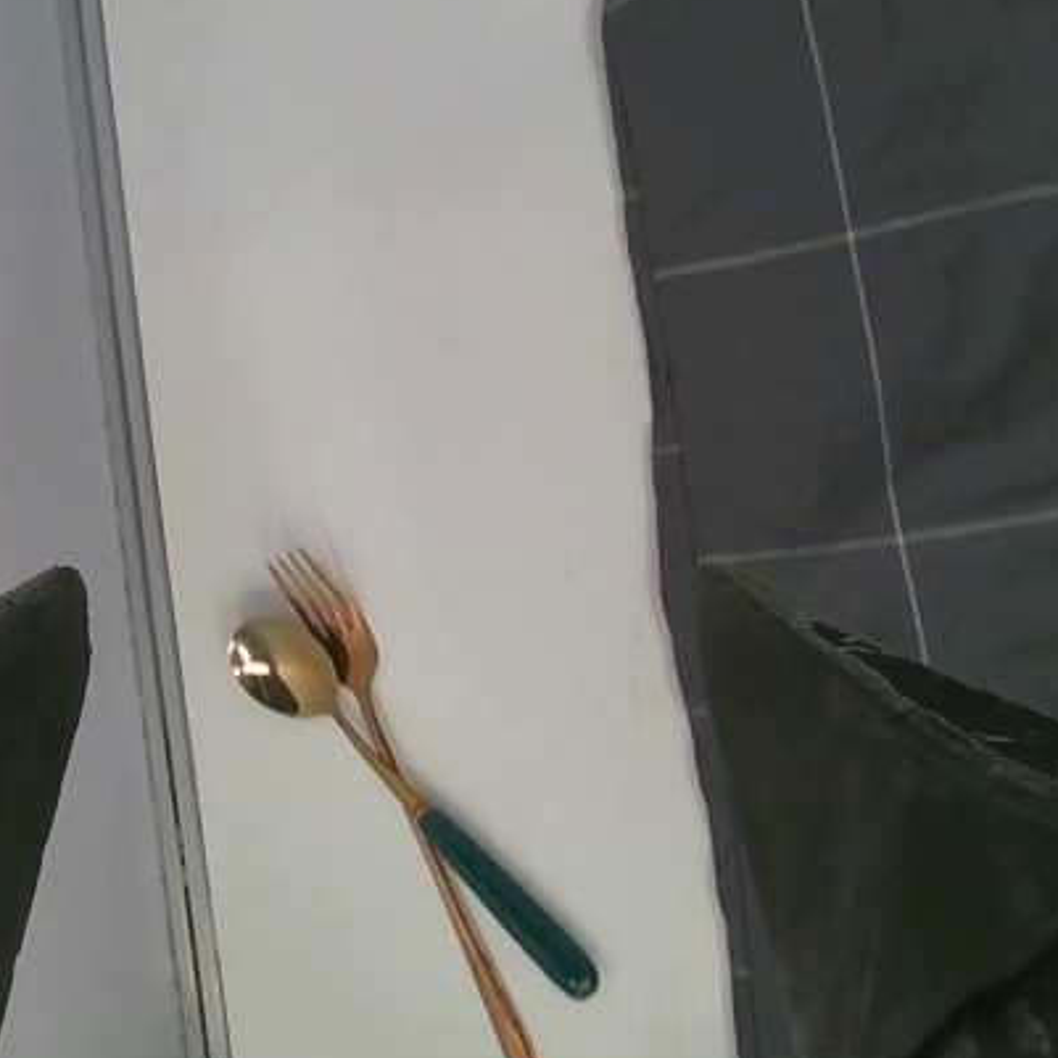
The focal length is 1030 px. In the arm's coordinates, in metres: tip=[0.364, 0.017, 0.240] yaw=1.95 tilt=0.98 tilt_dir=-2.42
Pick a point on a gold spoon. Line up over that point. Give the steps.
Gold spoon: pixel (275, 655)
Going straight down, the gripper lands at: (689, 529)
Offset right in the image ≈ -0.156 m
Offset up in the image ≈ -0.050 m
Image right, in the arm's axes = (cos(yaw), sin(yaw)) = (cos(1.95), sin(1.95)) = (-0.370, 0.929)
Image up, in the arm's axes = (-sin(yaw), cos(yaw)) = (-0.929, -0.370)
Move = offset right × image right + offset up × image up = -0.156 × (-0.370, 0.929) + (-0.050) × (-0.929, -0.370) = (0.104, -0.126) m
Target = tip + move = (0.364, 0.017) + (0.104, -0.126) = (0.468, -0.109) m
Distance to move = √(0.104² + (-0.126)²) = 0.163 m
Lined up before the move (within 0.02 m)? 0.163 ≥ 0.02, so no
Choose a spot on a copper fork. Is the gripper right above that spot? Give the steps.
Copper fork: pixel (328, 610)
Going straight down, the gripper lands at: (689, 529)
Offset right in the image ≈ -0.144 m
Offset up in the image ≈ -0.034 m
Image right, in the arm's axes = (cos(yaw), sin(yaw)) = (cos(1.95), sin(1.95)) = (-0.370, 0.929)
Image up, in the arm's axes = (-sin(yaw), cos(yaw)) = (-0.929, -0.370)
Move = offset right × image right + offset up × image up = -0.144 × (-0.370, 0.929) + (-0.034) × (-0.929, -0.370) = (0.085, -0.121) m
Target = tip + move = (0.364, 0.017) + (0.085, -0.121) = (0.449, -0.104) m
Distance to move = √(0.085² + (-0.121)²) = 0.148 m
Lined up (within 0.02 m)? 0.148 ≥ 0.02, so no
